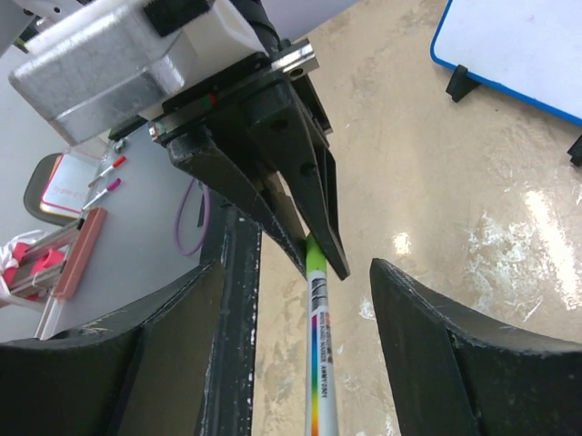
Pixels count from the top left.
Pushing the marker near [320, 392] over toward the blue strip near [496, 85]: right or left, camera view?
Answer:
right
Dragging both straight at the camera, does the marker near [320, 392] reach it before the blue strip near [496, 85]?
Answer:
yes
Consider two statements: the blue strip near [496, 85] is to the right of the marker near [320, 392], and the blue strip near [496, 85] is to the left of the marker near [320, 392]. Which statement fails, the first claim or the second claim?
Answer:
the second claim
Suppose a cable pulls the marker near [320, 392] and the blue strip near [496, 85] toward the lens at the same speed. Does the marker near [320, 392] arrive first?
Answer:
yes
